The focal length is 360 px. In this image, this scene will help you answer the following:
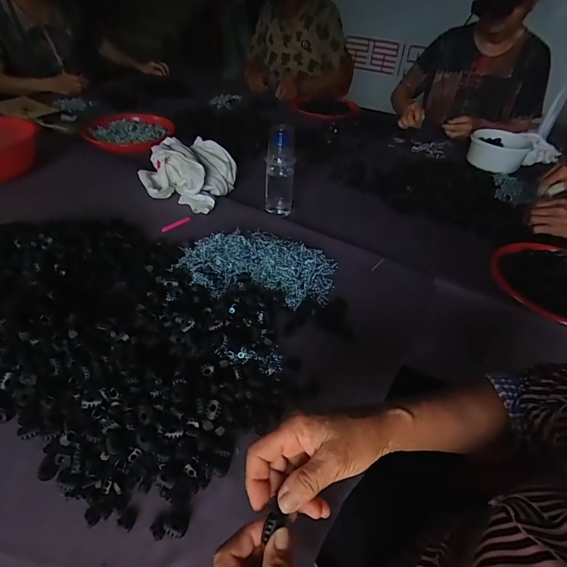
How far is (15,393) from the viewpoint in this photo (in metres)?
0.417

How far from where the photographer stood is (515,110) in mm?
1249

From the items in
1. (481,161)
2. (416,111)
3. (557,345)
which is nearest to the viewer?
(557,345)

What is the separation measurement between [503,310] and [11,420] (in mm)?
739

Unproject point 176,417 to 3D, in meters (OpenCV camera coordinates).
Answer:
(-0.116, 0.146, 0.394)

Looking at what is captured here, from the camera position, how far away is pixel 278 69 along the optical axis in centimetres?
161.1

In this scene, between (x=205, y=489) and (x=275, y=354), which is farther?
(x=275, y=354)

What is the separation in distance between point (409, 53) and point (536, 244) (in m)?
1.883

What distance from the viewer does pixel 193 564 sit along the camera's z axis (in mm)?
323

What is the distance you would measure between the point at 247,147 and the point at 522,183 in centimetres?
76.8

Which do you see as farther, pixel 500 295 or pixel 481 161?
pixel 481 161

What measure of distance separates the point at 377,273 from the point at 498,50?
93.3 cm

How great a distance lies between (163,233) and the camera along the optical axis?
692mm

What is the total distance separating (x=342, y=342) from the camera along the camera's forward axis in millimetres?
553

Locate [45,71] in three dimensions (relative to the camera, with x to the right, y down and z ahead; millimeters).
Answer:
(-997, -889, 1516)

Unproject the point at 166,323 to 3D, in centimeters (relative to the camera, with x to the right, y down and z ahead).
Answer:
(-15.7, 5.4, 48.5)

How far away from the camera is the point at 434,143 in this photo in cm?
116.8

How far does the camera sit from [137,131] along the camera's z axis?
1.111m

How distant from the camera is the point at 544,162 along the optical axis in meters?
1.116

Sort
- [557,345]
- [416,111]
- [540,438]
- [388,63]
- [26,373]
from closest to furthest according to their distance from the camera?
[540,438]
[26,373]
[557,345]
[416,111]
[388,63]

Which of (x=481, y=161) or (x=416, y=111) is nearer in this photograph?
(x=481, y=161)

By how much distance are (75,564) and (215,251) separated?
442 millimetres

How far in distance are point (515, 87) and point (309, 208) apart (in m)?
0.879
